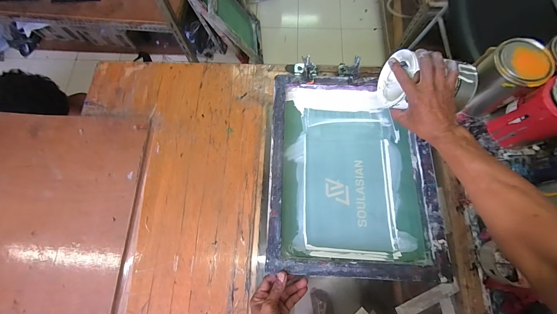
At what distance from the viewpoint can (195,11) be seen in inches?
49.75

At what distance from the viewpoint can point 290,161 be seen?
1.911 feet

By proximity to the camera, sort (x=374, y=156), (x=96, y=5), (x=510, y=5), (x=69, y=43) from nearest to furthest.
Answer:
(x=374, y=156)
(x=510, y=5)
(x=96, y=5)
(x=69, y=43)

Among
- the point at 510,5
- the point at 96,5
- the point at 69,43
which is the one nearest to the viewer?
the point at 510,5

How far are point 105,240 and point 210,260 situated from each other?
235mm

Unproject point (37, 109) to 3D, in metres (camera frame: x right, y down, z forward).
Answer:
(-0.909, -0.178, 0.929)

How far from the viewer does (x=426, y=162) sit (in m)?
0.54

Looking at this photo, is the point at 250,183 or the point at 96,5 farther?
the point at 96,5

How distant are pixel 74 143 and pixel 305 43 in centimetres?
142.7

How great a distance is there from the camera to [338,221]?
20.97 inches

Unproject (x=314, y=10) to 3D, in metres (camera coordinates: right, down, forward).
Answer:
(0.243, -1.002, 1.688)

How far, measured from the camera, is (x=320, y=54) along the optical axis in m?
1.61

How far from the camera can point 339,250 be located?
51.3cm

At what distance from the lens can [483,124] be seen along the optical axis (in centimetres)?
60.5

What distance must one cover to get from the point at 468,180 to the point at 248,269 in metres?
0.44

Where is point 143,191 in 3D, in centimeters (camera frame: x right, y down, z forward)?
(-31.9, 8.1, 58.2)

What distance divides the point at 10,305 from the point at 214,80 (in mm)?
644

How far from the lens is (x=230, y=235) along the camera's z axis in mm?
549

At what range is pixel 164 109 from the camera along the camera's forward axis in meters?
0.64

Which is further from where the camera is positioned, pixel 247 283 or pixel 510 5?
pixel 510 5

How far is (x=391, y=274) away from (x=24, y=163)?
0.88 metres

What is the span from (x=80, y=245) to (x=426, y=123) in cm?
73.8

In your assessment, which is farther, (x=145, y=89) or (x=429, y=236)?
(x=145, y=89)
